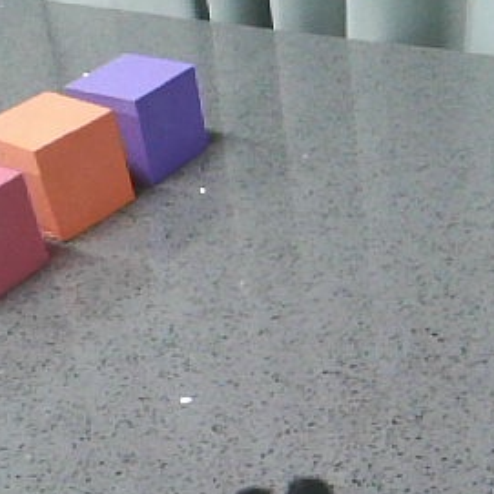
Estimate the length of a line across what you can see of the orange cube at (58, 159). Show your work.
Real size ≈ 8.6 cm
Edges: (28, 99), (91, 224)
Size in the image = √((91 − 28)² + (224 − 99)²) = 140 px
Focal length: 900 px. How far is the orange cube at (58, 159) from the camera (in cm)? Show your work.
Distance from the camera = focal length × real size / size in the image = 900 × 8.6 / 140 = 55.3 cm
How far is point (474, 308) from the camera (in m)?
0.44
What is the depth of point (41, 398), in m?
0.42
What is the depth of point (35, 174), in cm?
50.6
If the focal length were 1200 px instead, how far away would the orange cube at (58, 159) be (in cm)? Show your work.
Distance from the camera = focal length × real size / size in the image = 1200 × 8.6 / 140 = 73.7 cm
